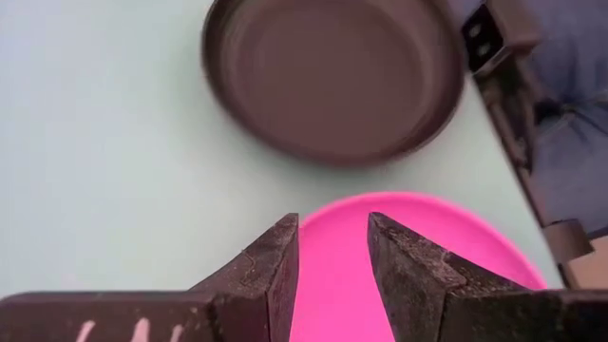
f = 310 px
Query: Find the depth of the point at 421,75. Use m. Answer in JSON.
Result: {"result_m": 0.244}
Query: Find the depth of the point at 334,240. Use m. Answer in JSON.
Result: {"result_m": 0.199}
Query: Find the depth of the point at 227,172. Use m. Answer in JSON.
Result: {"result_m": 0.213}
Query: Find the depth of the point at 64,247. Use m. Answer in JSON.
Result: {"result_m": 0.188}
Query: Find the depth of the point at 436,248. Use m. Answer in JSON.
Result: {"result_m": 0.075}
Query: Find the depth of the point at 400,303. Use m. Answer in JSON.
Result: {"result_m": 0.078}
